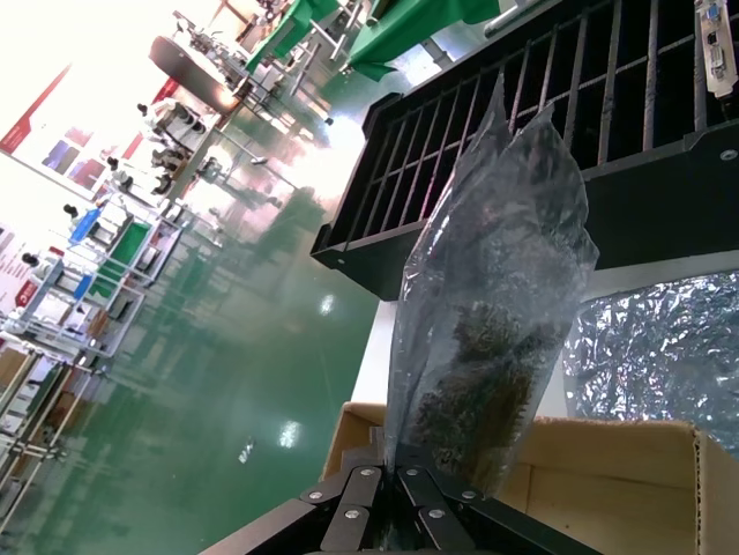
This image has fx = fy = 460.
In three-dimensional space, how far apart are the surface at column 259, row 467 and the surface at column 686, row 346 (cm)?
Around 232.7 cm
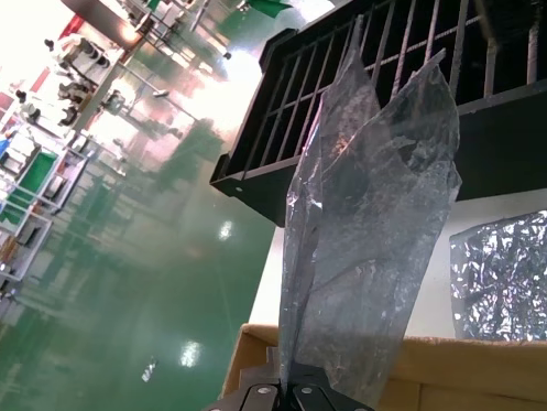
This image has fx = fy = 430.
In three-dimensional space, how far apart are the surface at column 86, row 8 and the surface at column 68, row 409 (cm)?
Around 592.9 cm
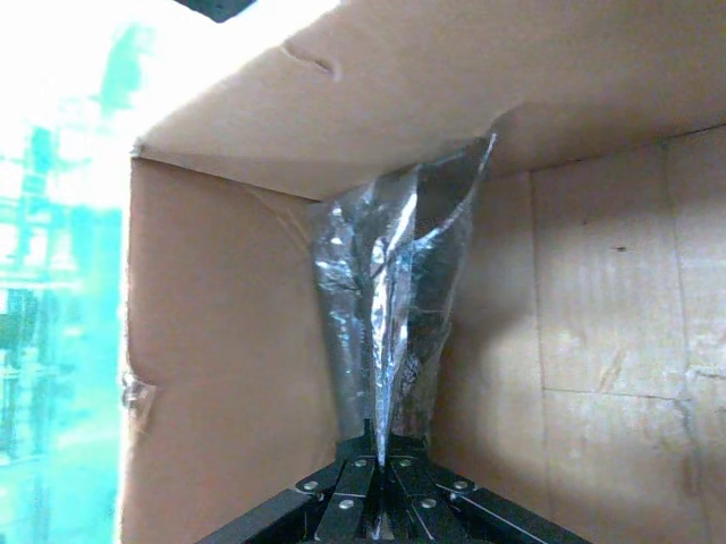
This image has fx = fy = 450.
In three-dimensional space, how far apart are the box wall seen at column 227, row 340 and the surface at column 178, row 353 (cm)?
Around 2.6 cm
